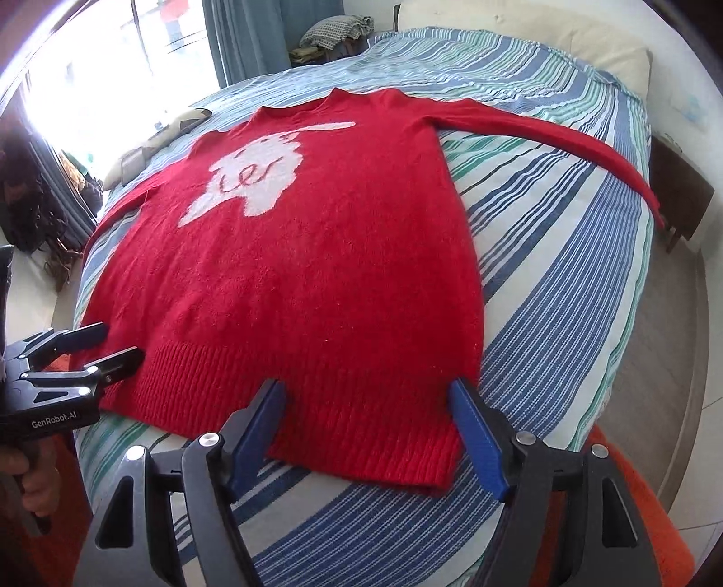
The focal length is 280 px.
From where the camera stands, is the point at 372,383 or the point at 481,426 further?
the point at 372,383

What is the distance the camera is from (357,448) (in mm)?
95

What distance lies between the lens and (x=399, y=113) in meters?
0.271

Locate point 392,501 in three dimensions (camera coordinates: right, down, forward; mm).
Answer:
(10, 69, 83)

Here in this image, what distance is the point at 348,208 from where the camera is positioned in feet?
0.547

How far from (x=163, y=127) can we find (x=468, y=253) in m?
0.908

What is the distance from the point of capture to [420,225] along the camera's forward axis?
148mm

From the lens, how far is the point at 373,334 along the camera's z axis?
4.61 inches

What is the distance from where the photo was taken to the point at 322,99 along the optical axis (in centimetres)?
36.5

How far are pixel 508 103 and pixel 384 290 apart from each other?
45.2cm

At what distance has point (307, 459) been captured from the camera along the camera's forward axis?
0.095 metres

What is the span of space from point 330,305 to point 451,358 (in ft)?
0.192

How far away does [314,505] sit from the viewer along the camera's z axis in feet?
0.275

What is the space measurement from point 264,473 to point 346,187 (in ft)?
0.584

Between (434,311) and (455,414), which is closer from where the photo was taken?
(455,414)

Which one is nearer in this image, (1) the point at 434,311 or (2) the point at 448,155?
(1) the point at 434,311

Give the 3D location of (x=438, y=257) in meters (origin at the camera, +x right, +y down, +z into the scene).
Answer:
(0.036, -0.027, 0.134)
